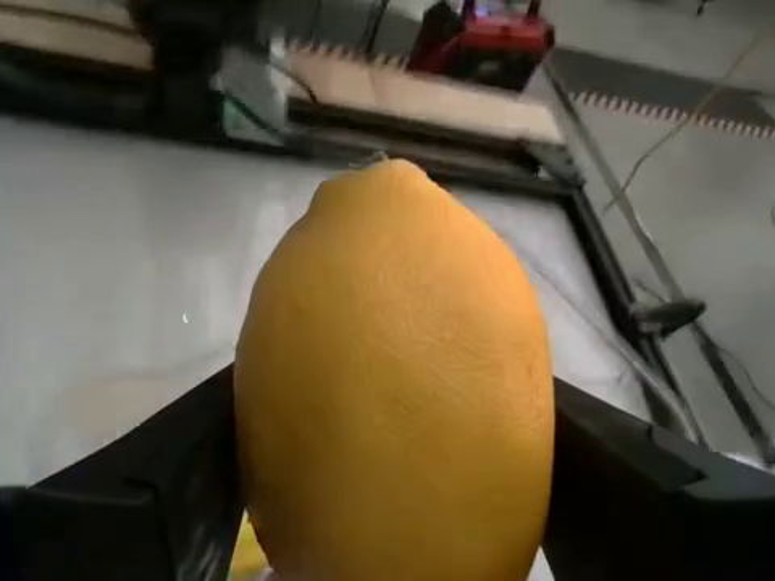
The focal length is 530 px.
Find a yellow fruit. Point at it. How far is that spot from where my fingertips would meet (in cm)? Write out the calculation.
Where the fingertips would meet: at (378, 385), depth ≈ 10.9 cm
Yellow fruit: at (396, 373), depth ≈ 7.1 cm
Forward = object depth − fingertip depth = 7.1 − 10.9 = -3.8 cm
Right of the fingertips ≈ -0.1 cm
Down from the fingertips ≈ -0.8 cm
Total distance = √(forward² + right² + down²) = √((-3.8)² + (-0.1)² + (-0.8)²) = 3.9 cm
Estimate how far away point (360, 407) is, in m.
0.071
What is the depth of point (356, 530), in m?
0.072
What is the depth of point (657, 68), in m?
3.043
